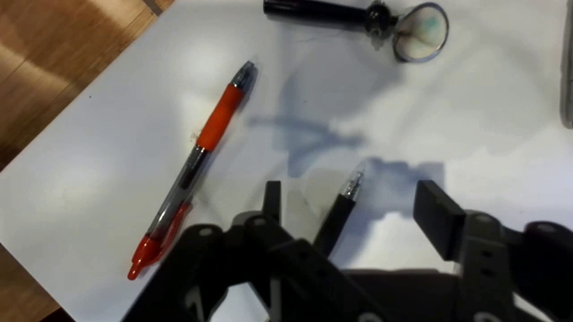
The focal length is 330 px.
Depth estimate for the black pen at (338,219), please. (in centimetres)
around 18.6 centimetres
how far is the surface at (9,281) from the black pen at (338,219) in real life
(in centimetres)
around 126.5 centimetres
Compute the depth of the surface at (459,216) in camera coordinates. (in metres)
around 0.127 metres
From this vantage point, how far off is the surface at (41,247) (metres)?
around 0.203 metres
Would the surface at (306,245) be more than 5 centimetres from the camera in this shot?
yep
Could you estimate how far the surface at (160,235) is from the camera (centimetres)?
around 19.2 centimetres
